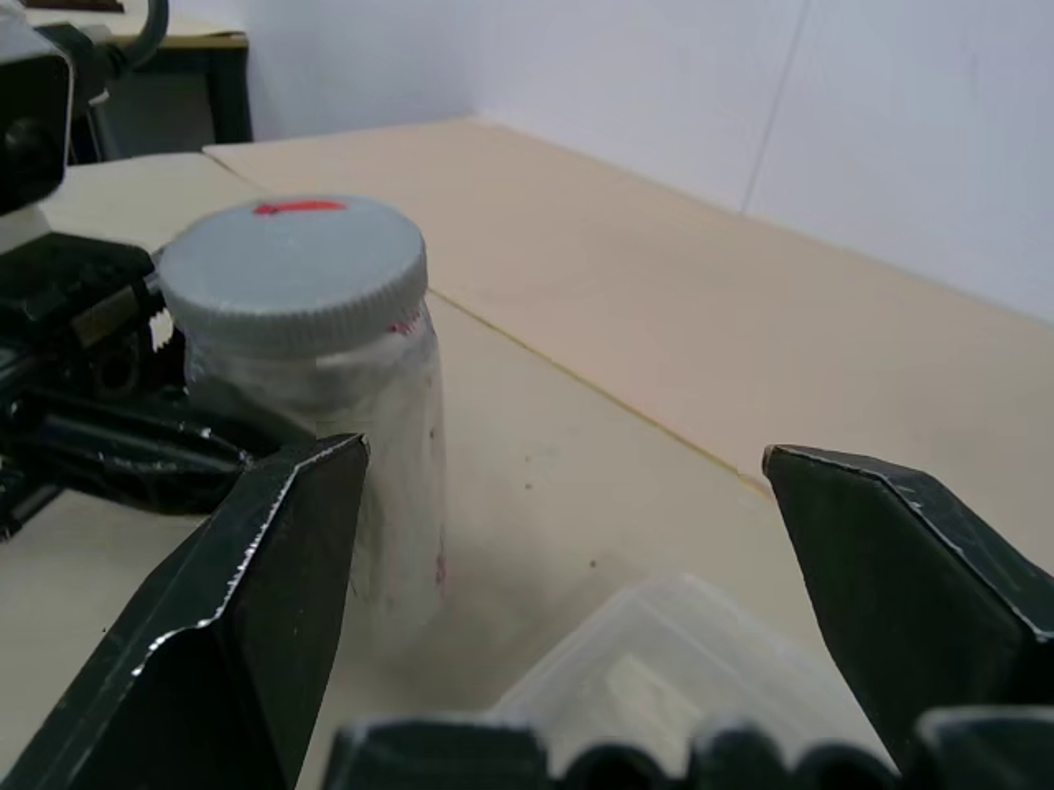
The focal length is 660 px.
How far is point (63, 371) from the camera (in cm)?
14.8
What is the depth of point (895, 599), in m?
0.07
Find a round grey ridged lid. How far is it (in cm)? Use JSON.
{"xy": [284, 278], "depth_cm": 11.9}
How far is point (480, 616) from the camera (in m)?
0.23
